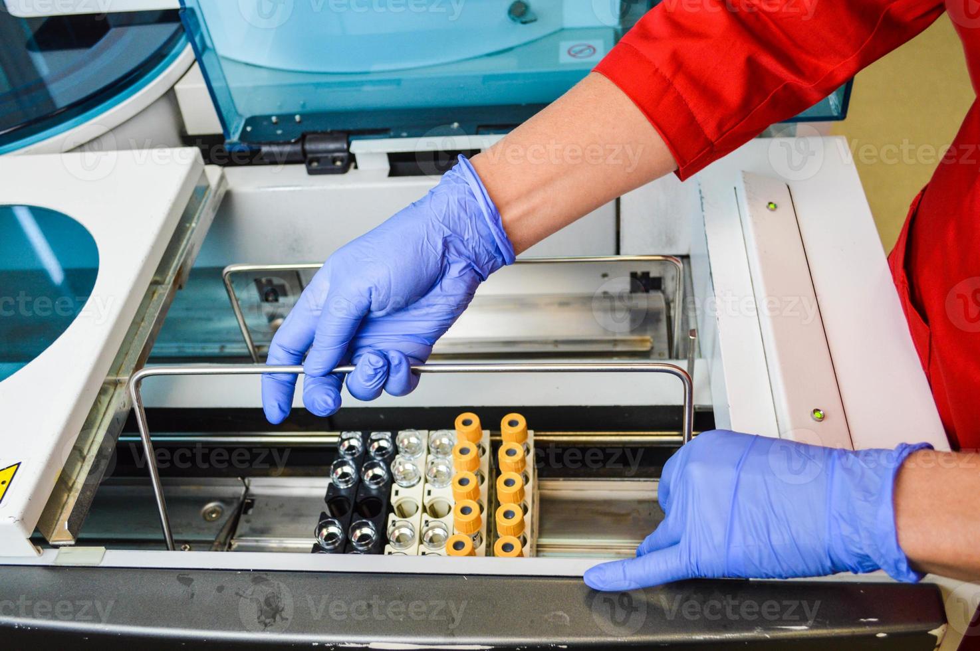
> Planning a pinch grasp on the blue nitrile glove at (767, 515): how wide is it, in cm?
Roughly 8.0 cm
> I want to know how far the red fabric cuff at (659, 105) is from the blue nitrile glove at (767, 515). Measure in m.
Roughly 0.275 m
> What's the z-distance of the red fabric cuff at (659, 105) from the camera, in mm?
Roughly 752 mm
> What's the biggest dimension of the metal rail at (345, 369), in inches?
Roughly 13.3 in
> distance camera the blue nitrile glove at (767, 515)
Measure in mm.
Roughly 650 mm
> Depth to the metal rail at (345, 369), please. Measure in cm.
Roughly 73.8 cm
